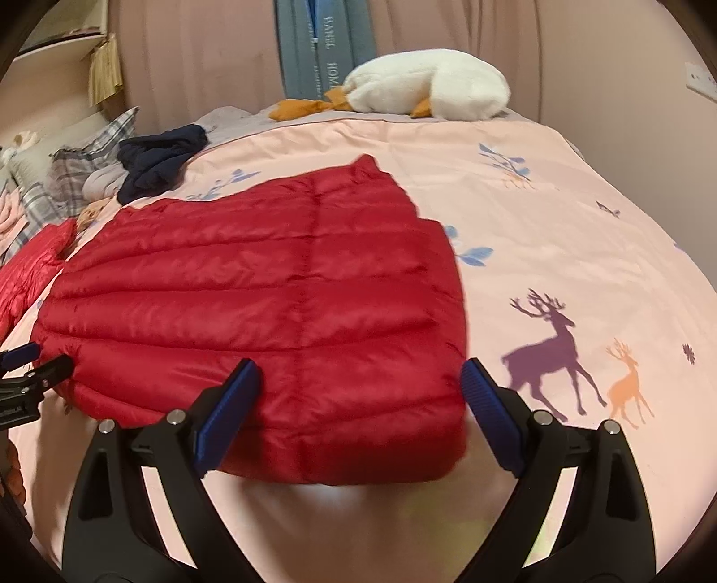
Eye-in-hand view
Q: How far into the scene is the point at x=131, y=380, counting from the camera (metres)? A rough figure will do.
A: 0.10 metres
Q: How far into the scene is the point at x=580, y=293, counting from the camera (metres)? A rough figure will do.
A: 0.19 metres
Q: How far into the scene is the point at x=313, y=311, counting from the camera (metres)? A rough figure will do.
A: 0.13 metres
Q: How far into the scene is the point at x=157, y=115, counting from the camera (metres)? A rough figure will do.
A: 1.03 metres
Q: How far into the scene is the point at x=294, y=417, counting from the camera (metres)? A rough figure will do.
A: 0.10 metres
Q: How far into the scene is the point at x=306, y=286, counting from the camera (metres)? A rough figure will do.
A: 0.14 metres
